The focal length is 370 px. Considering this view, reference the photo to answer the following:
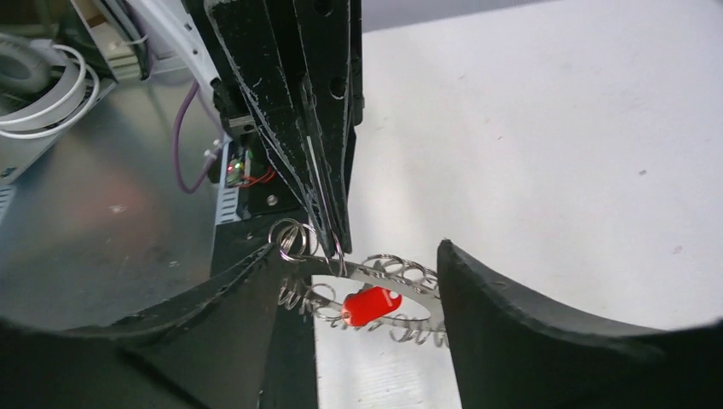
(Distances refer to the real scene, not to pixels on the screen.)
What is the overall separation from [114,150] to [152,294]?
0.937 ft

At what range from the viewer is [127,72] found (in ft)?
2.256

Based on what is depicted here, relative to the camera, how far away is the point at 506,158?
493 mm

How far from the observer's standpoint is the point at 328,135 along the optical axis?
0.174 meters

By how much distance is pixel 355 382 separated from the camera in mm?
375

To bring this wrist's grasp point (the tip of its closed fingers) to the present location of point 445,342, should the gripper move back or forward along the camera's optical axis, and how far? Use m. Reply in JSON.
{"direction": "forward", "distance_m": 0.234}

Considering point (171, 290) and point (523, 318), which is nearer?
point (523, 318)

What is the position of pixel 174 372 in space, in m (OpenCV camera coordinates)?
(-0.033, 0.029, 0.064)

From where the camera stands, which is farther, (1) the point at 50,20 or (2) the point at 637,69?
(1) the point at 50,20

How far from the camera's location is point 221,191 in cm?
52.3

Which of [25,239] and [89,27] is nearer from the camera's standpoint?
[25,239]

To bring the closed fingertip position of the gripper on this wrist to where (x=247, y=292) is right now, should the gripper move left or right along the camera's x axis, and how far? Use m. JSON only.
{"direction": "left", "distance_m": 0.031}

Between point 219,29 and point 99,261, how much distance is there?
477 mm

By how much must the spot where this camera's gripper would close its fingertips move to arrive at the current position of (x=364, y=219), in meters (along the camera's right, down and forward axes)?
(0.004, -0.003, 0.322)

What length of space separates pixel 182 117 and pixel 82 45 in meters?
0.243

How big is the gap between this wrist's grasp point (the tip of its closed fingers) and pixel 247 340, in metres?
0.059

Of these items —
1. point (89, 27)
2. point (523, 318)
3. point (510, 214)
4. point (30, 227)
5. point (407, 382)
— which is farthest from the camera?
point (89, 27)

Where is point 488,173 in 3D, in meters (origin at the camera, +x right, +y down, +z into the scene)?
(0.167, -0.045, 0.484)

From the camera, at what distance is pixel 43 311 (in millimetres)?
460

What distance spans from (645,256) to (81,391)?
0.500 m

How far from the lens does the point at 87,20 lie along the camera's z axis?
0.658m

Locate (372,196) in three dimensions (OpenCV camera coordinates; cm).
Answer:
(1.3, -1.5, 48.8)

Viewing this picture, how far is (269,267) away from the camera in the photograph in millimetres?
129

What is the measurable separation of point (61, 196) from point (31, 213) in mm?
47

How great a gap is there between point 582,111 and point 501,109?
110 millimetres

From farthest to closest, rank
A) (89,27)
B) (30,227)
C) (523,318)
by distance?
(89,27) → (30,227) → (523,318)

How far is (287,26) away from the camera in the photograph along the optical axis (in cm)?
15.4
